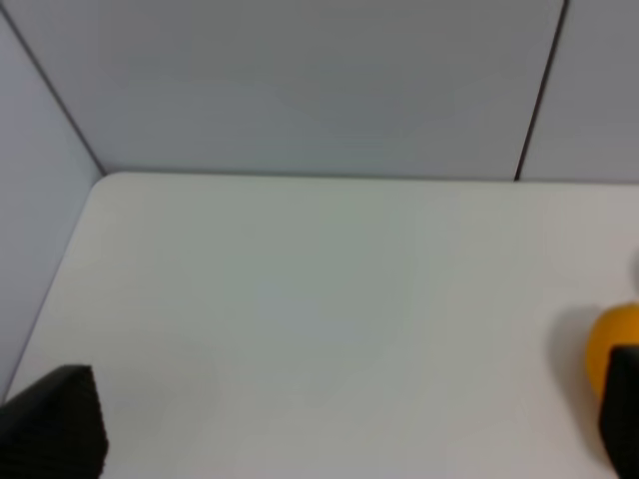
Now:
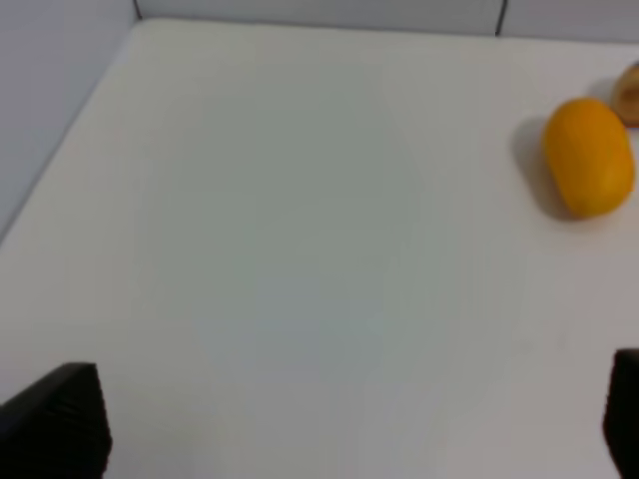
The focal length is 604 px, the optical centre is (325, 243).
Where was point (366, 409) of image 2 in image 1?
out of view
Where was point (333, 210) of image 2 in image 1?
out of view
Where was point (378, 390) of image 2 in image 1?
out of view
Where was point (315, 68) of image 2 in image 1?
[306, 228]
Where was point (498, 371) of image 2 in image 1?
out of view
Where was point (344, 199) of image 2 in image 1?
[344, 459]
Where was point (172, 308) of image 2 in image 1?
out of view
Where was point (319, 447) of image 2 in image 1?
out of view
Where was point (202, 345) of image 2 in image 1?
out of view
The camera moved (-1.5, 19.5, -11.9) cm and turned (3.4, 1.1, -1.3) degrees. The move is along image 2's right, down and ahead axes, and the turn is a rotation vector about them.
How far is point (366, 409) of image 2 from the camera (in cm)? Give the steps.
Match in image 1: out of view, so can't triangulate
Estimated depth ~ 37.3 cm
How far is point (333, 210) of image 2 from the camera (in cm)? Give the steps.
Match in image 1: out of view, so can't triangulate
Estimated depth ~ 48.6 cm
